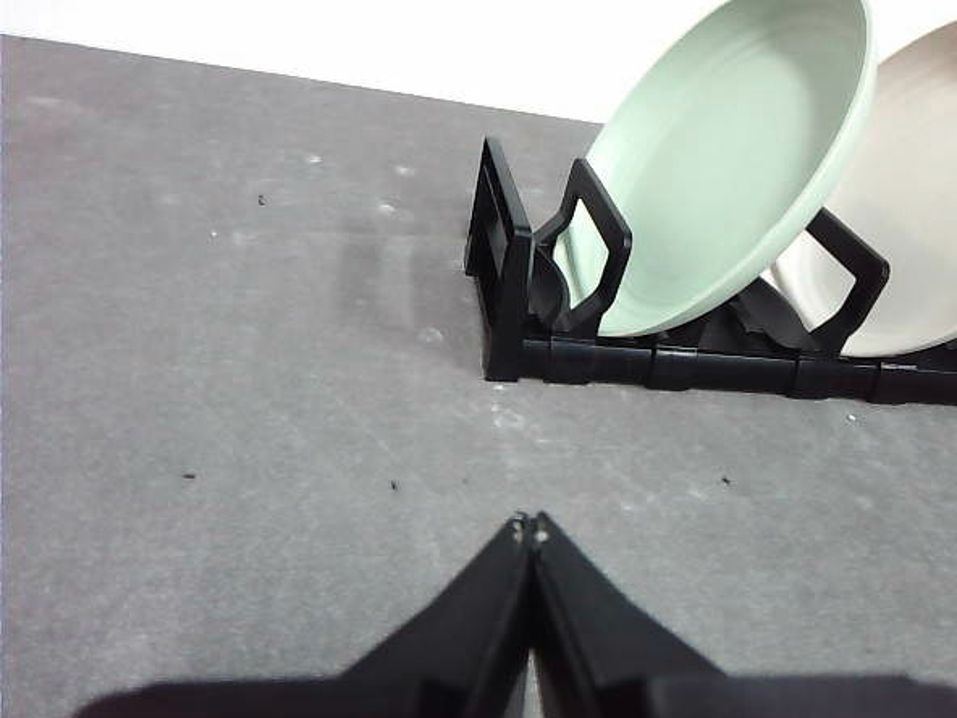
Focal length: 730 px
Prompt: Teleop question: on the wrist feed, do I drive up or down to aim at the plate at (723, 152)? Answer in JSON.
Response: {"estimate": "up"}

Prompt: What distance is the rack at (752, 346) from the robot's fingertips, in mm? Answer in JSON.
Response: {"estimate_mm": 307}

Prompt: Checking alignment with the plate at (723, 152): does the arm go left or right? Answer in JSON.
Response: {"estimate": "right"}

Prompt: How far forward is the plate at (723, 152), measured from the fingertips along where the gripper points, in mm? Answer in JSON.
Response: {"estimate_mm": 283}

